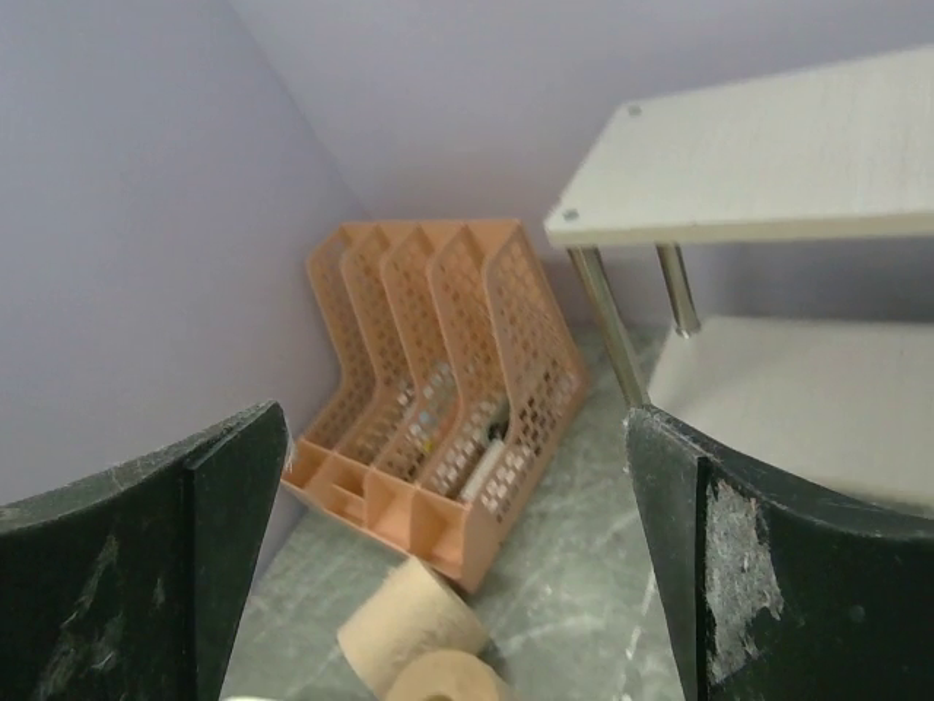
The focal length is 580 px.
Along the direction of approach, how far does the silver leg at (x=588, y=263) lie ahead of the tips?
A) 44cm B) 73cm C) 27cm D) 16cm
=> C
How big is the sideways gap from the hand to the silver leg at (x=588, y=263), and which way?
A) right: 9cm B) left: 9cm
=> A
